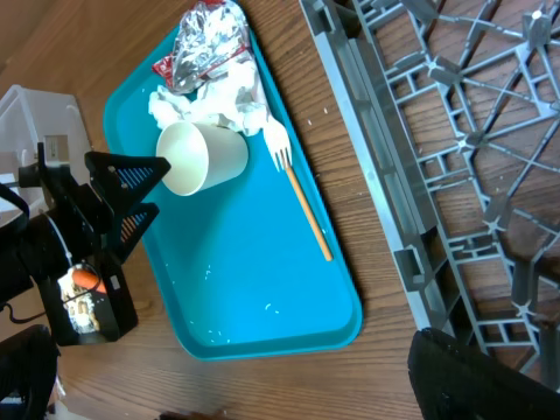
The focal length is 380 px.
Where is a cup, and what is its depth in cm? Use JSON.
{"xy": [203, 149], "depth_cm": 36.7}
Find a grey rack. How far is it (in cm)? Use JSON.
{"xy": [418, 226], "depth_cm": 27.9}
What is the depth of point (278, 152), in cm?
39.9
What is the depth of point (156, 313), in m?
0.612
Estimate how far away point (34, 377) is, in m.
0.085
